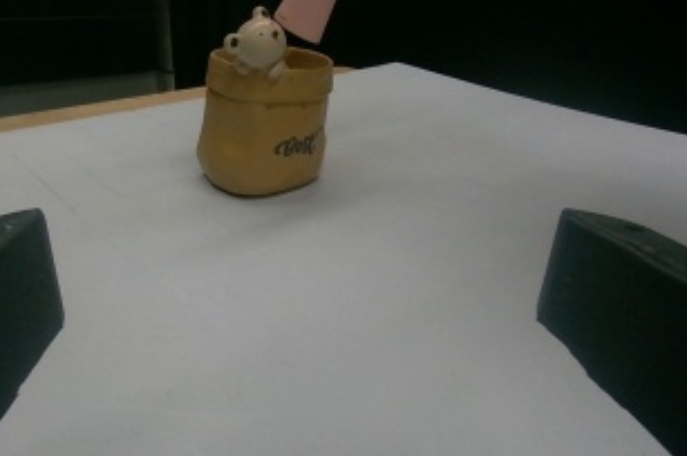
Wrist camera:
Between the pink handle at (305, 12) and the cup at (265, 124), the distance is 6.2 cm.
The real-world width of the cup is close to 7.3 cm.
